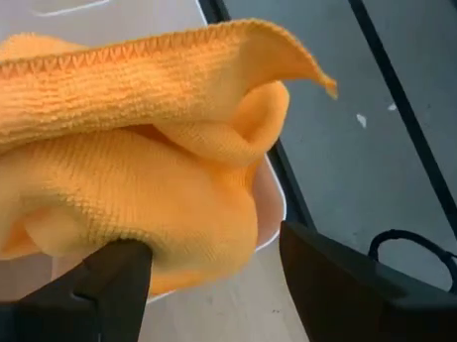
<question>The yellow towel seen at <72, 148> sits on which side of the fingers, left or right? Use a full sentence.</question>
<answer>Relative to the end effector, the yellow towel seen at <72, 148> falls on the left.</answer>
